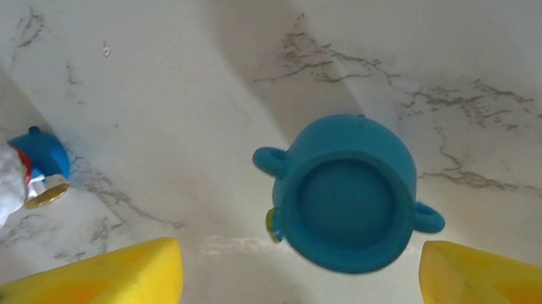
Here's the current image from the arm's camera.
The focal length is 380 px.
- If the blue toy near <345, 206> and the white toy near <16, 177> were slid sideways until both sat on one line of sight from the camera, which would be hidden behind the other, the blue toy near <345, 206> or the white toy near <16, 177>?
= the white toy
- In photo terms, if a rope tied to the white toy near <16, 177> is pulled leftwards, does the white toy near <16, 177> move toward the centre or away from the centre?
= away from the centre
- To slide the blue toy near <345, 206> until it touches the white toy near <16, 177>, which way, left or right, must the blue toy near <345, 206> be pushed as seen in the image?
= left
